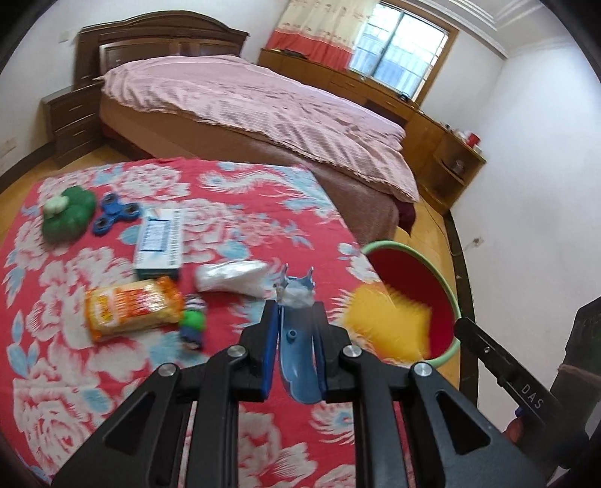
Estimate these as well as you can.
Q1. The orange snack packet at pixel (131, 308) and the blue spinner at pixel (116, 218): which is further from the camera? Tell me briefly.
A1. It's the blue spinner.

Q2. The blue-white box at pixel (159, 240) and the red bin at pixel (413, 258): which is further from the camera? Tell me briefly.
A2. It's the red bin.

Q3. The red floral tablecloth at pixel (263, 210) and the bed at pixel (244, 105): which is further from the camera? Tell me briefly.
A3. It's the bed.

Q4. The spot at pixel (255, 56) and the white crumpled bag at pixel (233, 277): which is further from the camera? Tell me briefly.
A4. It's the spot at pixel (255, 56).

